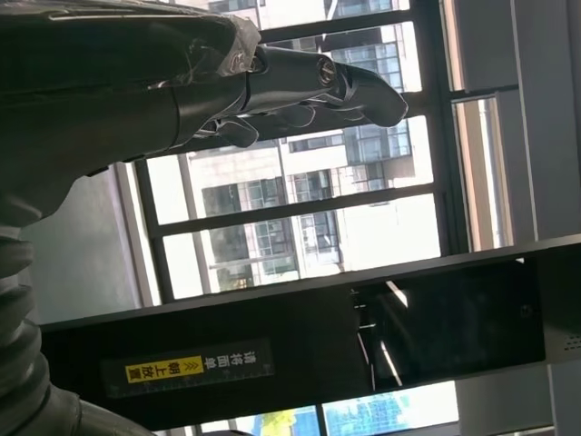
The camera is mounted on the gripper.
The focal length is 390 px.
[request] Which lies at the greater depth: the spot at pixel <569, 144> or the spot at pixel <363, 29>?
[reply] the spot at pixel <363, 29>
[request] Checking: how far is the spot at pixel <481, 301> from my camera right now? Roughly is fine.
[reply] about 0.4 meters
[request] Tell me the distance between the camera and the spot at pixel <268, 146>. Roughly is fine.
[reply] about 2.6 meters
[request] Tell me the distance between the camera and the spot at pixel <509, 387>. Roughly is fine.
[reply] about 2.3 meters
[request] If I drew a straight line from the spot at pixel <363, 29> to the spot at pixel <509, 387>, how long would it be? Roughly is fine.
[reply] about 2.4 meters
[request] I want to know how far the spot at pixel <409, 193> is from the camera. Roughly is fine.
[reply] about 2.5 meters
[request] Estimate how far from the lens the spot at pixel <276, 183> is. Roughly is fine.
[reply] about 2.6 meters
